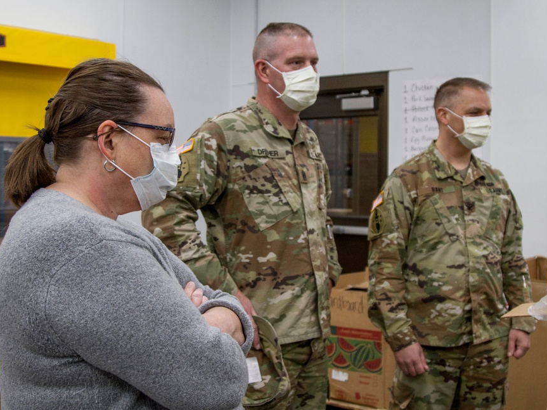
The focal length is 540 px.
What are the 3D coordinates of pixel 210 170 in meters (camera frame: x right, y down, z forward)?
(-0.21, -0.11, 1.83)

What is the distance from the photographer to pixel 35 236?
0.87 m

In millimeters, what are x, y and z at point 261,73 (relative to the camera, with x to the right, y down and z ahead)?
(-47, -523, 2155)

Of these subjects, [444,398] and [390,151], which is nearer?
[444,398]

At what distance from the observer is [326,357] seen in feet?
6.76

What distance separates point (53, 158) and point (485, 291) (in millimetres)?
1733

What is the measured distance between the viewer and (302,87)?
208cm

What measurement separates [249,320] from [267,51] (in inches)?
50.4

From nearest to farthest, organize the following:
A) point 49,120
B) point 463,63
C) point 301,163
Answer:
point 49,120 → point 301,163 → point 463,63

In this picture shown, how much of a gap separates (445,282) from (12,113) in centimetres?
297

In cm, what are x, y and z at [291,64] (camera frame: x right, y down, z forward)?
(7, -55, 213)

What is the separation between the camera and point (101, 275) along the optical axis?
0.86 meters

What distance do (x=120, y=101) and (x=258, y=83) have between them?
1206 millimetres

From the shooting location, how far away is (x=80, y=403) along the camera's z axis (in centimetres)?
88

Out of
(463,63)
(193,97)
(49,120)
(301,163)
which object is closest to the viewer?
(49,120)

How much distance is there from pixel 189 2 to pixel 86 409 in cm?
432

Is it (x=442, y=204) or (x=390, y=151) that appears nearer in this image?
(x=442, y=204)

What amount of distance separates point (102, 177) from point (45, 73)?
3102 millimetres

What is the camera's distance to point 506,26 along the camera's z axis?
11.7 feet

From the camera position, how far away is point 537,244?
3.43 m

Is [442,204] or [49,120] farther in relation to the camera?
[442,204]

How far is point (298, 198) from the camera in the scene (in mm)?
2008

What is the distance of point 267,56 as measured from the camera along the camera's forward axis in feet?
7.03
